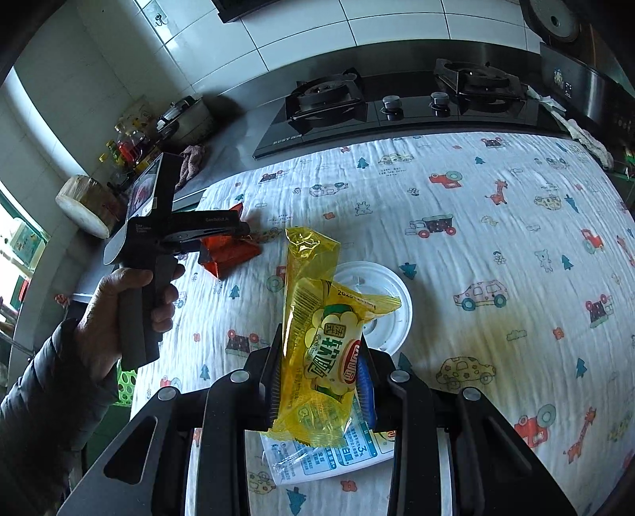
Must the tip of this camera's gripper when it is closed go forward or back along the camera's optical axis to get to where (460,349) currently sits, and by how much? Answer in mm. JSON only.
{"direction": "forward", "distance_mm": 37}

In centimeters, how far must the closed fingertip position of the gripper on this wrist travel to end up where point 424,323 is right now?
10.8

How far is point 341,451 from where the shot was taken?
124 mm

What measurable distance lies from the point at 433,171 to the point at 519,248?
15.0cm

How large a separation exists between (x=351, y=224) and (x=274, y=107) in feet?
2.20

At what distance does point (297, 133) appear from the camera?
482mm

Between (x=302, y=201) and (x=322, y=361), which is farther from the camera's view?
(x=302, y=201)

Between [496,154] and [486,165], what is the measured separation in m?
0.04

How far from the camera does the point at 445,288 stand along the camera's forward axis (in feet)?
0.65

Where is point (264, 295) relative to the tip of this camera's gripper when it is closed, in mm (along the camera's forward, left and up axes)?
(134, 58, 9)

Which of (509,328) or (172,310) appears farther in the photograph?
(172,310)

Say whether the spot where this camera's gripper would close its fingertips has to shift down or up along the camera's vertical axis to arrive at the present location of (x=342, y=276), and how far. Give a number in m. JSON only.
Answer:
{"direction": "up", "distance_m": 0.031}

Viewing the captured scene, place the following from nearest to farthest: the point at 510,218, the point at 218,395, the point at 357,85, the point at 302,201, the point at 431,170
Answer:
the point at 218,395
the point at 510,218
the point at 431,170
the point at 302,201
the point at 357,85

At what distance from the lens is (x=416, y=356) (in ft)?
0.58

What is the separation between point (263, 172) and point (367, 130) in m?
0.21

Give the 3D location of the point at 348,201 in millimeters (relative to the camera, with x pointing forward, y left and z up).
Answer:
(295, -40, 85)

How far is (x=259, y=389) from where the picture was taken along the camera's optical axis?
0.07 metres

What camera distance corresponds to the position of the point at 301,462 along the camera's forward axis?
127 millimetres

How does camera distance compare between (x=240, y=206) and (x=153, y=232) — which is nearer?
(x=153, y=232)

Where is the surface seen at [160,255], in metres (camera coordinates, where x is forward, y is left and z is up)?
(0.195, 0.146, 0.014)

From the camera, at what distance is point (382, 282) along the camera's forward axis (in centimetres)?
21.3

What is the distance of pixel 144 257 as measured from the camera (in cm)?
17.7

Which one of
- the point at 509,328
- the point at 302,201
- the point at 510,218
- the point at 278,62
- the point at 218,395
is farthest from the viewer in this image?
the point at 278,62

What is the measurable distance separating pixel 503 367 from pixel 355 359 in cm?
14.6

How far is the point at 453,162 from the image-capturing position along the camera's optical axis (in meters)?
0.27

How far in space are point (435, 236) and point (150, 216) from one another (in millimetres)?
273

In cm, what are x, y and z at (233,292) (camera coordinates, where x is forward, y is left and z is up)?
(28.3, 10.1, -2.7)
